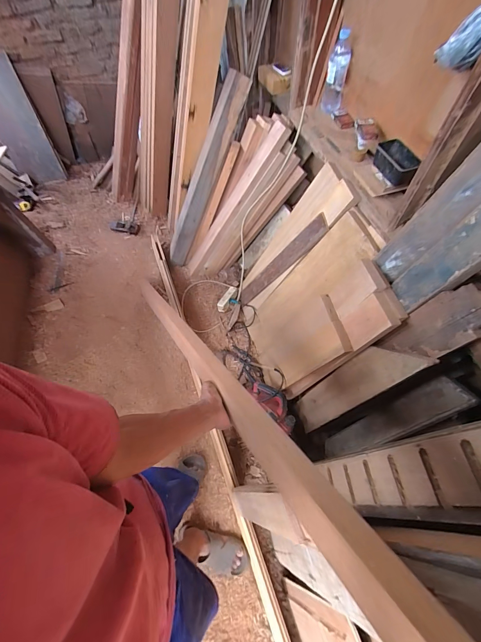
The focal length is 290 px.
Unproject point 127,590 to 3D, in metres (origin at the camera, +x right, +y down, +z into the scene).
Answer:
(-0.106, 0.252, 0.273)

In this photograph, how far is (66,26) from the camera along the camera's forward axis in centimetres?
156.1

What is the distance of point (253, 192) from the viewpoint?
4.347 feet

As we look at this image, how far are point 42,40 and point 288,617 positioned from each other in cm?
292.2

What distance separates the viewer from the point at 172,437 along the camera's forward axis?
1.697ft

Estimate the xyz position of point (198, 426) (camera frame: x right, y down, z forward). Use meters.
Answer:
(-0.082, 0.205, 0.570)

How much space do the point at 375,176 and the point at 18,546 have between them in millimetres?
1069

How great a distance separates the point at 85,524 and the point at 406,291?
0.812 metres

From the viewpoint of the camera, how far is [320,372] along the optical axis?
105.5 cm

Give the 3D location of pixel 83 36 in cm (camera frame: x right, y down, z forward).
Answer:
(-86.8, -157.4, 161.5)

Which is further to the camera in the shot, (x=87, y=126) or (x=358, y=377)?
(x=87, y=126)

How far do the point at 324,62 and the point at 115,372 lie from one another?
149.6 centimetres

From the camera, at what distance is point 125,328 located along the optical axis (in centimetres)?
154.6

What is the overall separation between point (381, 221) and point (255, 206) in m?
0.662

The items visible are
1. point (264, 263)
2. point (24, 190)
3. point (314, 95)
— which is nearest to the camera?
point (314, 95)

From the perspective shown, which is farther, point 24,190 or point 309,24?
point 24,190

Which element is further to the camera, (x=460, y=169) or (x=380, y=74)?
(x=380, y=74)

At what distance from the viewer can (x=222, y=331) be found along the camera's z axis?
1516mm

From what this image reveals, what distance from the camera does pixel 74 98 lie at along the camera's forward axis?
188.6 centimetres

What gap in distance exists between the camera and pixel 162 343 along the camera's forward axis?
58.51 inches

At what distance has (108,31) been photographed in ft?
5.179

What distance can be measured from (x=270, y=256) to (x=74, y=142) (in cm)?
183.3

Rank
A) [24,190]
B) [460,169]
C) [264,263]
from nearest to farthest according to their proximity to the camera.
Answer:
[460,169] → [264,263] → [24,190]
